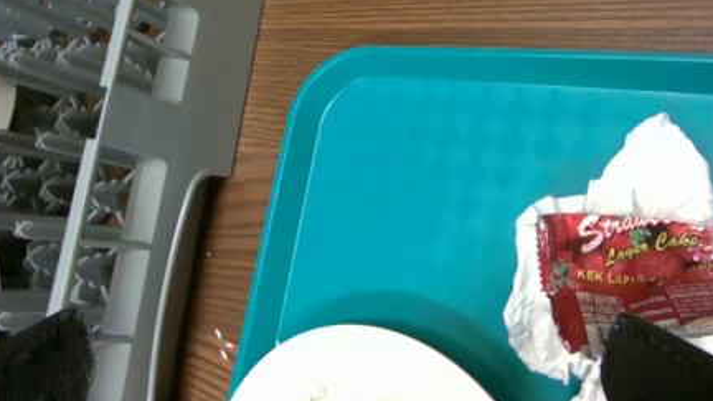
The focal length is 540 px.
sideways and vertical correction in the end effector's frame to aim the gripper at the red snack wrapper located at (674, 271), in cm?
right by 13.0 and down by 6.2
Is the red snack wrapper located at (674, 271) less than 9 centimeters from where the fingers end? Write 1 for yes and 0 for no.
0
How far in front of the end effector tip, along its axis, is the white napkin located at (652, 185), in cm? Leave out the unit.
12.7
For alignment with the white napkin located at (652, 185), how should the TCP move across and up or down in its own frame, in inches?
right by 5.1 and down by 1.5
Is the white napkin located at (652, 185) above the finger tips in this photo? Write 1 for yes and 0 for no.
1
